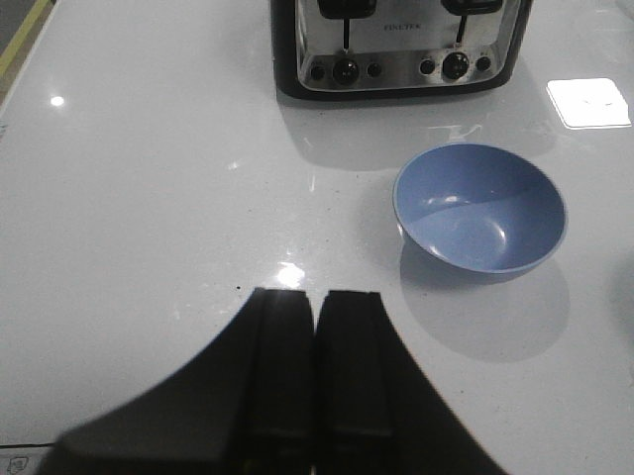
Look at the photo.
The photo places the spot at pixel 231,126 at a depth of 534 millimeters.
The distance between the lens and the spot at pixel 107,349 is 379 millimeters.
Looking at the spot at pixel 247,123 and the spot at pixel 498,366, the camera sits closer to the spot at pixel 498,366.
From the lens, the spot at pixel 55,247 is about 439 millimeters away.
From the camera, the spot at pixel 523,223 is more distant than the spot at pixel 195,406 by 348 millimeters.
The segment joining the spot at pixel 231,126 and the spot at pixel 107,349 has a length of 264 millimeters.
